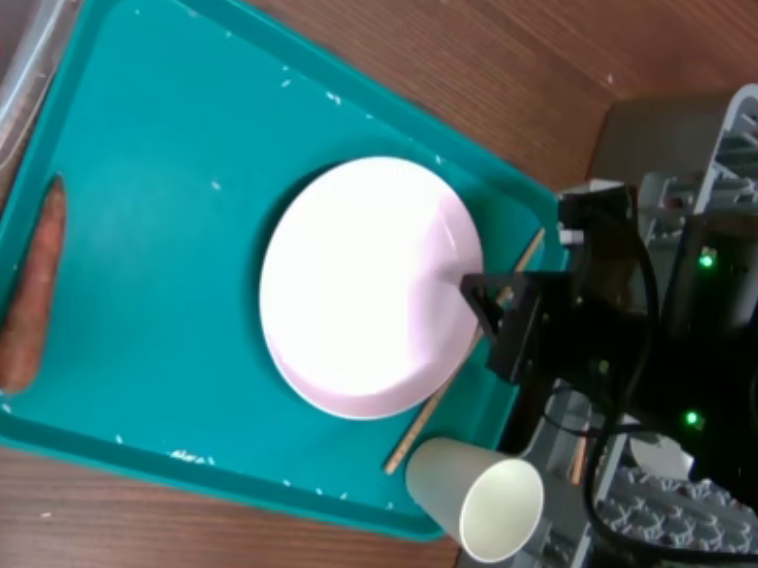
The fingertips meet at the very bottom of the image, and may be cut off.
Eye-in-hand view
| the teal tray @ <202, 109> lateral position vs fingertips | Left by 0.05 meters |
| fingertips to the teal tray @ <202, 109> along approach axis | 0.35 meters |
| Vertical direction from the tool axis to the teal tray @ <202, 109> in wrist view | Up |
